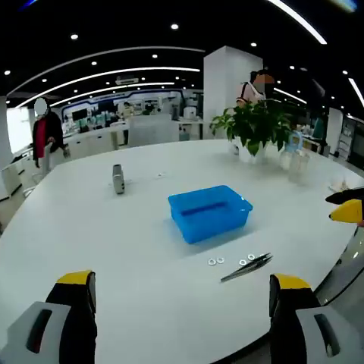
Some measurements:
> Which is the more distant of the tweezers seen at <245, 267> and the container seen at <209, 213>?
It's the container.
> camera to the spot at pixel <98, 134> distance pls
I'd estimate 90.0 in.
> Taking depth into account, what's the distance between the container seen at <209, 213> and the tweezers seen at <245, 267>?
7.0 in or so.
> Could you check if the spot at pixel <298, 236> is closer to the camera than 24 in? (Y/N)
Y
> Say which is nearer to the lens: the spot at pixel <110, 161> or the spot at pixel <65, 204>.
Pretty sure it's the spot at pixel <65, 204>.
